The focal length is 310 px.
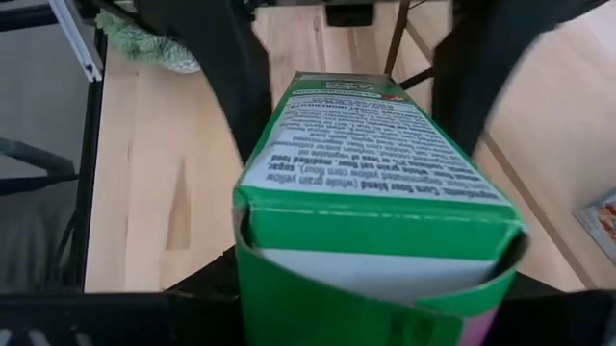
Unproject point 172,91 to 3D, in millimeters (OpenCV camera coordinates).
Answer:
(-194, -113, 428)

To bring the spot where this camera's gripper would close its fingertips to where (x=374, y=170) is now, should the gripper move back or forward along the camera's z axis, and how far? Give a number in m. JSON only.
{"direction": "back", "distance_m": 0.059}

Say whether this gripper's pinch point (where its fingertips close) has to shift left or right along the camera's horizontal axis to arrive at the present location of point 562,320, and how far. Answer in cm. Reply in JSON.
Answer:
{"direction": "right", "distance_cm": 2.3}

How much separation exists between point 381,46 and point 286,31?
0.132 meters

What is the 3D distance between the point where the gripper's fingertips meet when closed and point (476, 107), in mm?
58

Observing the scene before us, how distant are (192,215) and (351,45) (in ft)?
0.986

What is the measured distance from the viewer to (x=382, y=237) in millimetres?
43

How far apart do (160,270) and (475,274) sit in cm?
40.0

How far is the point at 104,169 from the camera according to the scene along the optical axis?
411 mm

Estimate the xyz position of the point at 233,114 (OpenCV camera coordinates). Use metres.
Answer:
(-0.027, -0.020, 0.104)

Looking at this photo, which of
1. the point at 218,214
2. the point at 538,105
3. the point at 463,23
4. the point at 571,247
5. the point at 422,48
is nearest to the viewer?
the point at 463,23

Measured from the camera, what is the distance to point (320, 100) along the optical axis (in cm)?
9.1

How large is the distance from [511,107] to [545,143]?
1.32 inches

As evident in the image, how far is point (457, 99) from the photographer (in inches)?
3.82

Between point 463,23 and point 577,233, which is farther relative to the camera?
point 577,233

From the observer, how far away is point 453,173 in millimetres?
51

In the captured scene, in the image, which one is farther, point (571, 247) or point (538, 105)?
point (538, 105)

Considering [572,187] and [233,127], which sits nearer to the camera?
[233,127]

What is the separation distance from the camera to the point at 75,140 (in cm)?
42.7

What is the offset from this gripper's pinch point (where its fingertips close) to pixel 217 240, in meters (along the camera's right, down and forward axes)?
(-0.126, 0.061, 0.263)

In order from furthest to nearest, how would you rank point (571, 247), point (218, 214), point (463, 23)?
point (218, 214)
point (571, 247)
point (463, 23)

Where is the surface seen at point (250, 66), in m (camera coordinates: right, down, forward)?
(-0.020, -0.035, 0.101)

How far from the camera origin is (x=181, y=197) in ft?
1.280

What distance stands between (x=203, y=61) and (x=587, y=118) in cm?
25.1

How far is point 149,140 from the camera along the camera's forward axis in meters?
0.414

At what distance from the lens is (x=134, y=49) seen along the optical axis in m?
0.340

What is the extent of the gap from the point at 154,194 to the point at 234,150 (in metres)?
0.116
